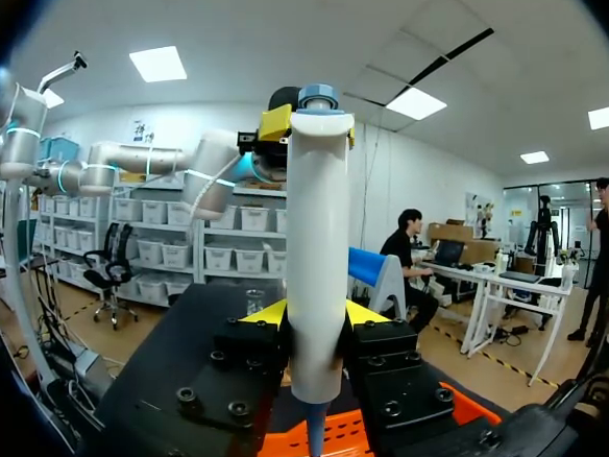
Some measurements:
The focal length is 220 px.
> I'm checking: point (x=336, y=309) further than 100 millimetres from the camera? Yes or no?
no
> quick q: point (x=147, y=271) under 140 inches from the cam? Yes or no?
yes
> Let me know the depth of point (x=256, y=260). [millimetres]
The camera is 2113 millimetres from point (x=256, y=260).
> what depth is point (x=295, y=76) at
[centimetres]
I'd estimate 198.2 centimetres.
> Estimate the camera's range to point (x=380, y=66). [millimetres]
About 1618 millimetres from the camera.
